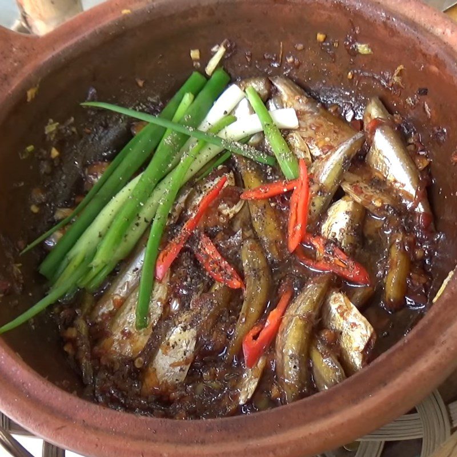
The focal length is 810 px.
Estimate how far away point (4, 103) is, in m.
0.33
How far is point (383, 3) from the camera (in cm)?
32.3
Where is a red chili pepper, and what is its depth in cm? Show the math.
Pixel: (185, 232)
Edge pixels: (155, 276), (225, 176)
Apparent size = √((225 - 155)² + (276 - 176)²) = 122 px
Actual size ≈ 5.1 cm
Distance from the camera = focal length · actual size / apparent size = 810 · 5.1 / 122 = 33.9 cm
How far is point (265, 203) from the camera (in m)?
0.34
